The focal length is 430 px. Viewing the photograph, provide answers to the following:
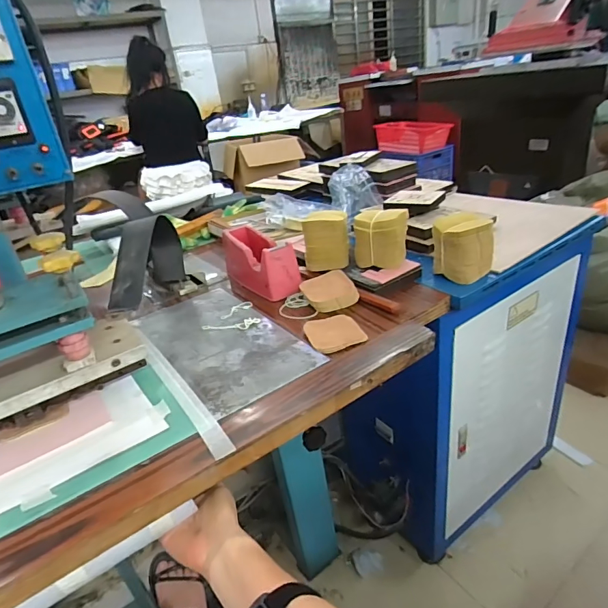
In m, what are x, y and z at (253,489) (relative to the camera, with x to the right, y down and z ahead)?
(-0.123, 0.455, 1.060)

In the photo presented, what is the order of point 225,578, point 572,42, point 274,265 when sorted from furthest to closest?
point 572,42
point 274,265
point 225,578

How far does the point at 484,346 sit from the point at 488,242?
252 mm

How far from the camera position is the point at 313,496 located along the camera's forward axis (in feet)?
3.23

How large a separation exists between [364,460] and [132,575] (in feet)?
1.85

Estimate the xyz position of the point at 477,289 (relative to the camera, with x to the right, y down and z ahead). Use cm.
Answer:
(29.5, -2.4, 73.6)

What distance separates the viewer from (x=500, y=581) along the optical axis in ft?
3.41

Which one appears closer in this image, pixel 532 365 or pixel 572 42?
pixel 532 365

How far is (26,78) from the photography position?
0.61 m

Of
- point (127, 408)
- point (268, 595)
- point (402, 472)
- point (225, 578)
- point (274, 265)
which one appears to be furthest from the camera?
point (402, 472)

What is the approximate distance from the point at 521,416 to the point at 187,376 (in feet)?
2.90

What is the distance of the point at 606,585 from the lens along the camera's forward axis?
1.13 m

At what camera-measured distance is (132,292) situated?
2.193 ft

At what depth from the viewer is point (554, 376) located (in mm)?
1106

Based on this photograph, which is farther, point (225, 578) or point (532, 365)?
point (532, 365)

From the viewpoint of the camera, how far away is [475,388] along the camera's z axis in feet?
2.98

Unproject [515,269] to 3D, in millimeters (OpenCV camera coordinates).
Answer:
(382, -62, 780)

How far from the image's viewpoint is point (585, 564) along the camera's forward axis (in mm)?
1157

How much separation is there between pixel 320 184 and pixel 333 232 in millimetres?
615

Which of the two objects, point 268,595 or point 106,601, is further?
point 106,601

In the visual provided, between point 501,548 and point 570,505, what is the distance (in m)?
0.29

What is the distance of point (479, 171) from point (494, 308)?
158.8 centimetres

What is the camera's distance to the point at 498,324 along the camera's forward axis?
34.08 inches
